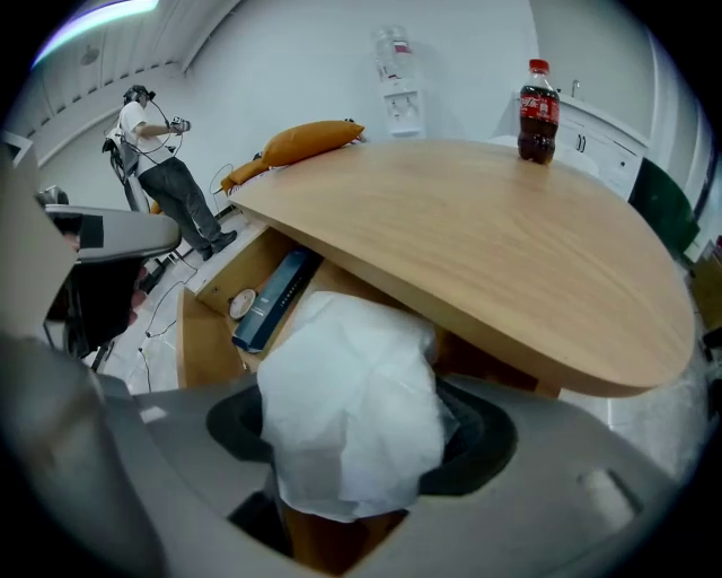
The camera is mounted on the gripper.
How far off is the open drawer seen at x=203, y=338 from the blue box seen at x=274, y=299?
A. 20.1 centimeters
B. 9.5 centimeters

B.

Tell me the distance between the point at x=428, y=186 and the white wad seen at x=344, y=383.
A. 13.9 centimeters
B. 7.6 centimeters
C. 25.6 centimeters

A.

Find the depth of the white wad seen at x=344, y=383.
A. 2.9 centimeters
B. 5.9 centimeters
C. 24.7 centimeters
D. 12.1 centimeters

B.

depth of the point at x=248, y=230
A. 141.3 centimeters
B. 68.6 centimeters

A.

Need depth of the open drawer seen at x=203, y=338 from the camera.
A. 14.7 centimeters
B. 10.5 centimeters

A.

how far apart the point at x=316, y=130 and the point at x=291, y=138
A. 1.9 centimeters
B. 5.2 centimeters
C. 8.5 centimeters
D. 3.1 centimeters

C.

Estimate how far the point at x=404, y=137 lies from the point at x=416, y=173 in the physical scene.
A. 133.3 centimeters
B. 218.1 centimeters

A.

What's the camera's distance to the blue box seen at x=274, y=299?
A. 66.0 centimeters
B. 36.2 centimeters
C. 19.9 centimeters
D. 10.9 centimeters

C.

